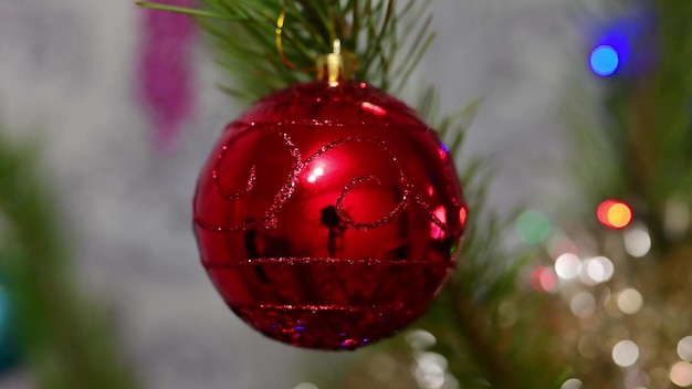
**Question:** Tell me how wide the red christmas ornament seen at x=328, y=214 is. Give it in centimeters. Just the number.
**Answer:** 6.7

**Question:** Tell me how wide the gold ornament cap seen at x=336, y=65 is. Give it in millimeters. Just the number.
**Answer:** 9

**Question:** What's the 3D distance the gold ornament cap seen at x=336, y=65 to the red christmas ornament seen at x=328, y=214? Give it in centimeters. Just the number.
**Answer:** 4.9

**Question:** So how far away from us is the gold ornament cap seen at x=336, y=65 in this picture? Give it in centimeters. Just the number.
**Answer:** 29.9

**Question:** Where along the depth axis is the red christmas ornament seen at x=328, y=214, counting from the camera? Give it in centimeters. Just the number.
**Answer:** 27.0

